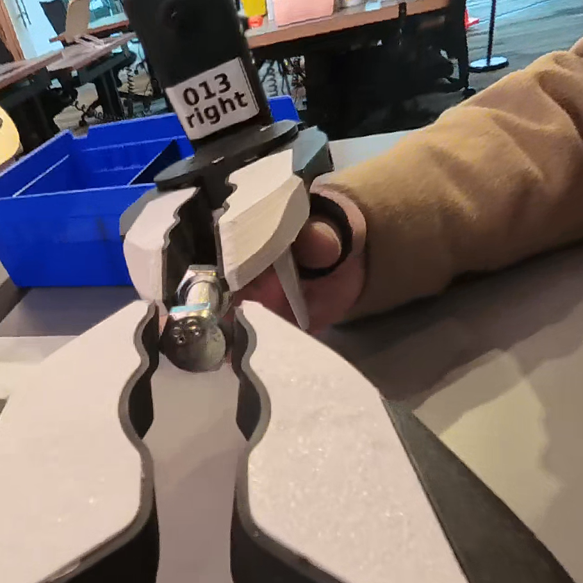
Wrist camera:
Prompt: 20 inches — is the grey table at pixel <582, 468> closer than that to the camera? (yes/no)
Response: Yes.

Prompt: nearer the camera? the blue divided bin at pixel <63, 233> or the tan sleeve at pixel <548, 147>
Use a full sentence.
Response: Of the tan sleeve at pixel <548, 147> and the blue divided bin at pixel <63, 233>, the one nearer the lens is the tan sleeve.

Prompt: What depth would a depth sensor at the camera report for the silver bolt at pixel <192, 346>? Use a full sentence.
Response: The camera sees the silver bolt at pixel <192, 346> at a depth of 4.8 inches.

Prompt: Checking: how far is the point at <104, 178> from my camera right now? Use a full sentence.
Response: The point at <104, 178> is at a depth of 24.8 inches.

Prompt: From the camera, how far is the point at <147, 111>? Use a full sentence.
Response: The point at <147, 111> sits 168.5 inches from the camera.

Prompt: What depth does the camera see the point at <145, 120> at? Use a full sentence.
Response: The range from the camera to the point at <145, 120> is 23.4 inches.

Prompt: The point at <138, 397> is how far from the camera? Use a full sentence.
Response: The range from the camera to the point at <138, 397> is 3.6 inches.

